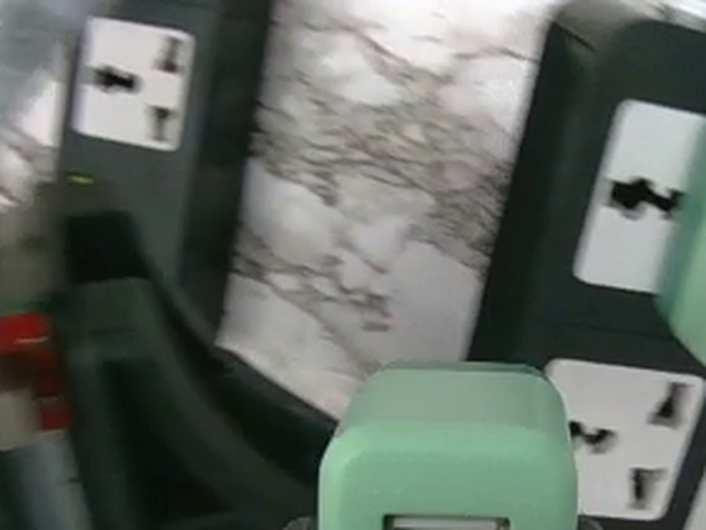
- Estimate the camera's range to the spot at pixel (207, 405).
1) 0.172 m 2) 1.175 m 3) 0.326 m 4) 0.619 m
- 1) 0.172 m
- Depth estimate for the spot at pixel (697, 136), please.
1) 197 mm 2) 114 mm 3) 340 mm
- 1) 197 mm
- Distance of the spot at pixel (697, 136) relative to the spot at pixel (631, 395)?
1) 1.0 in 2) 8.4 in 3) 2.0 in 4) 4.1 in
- 3) 2.0 in
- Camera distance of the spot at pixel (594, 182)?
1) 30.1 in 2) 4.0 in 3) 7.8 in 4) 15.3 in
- 3) 7.8 in
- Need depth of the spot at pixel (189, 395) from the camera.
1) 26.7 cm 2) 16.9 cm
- 2) 16.9 cm
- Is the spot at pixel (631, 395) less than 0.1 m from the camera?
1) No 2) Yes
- 1) No
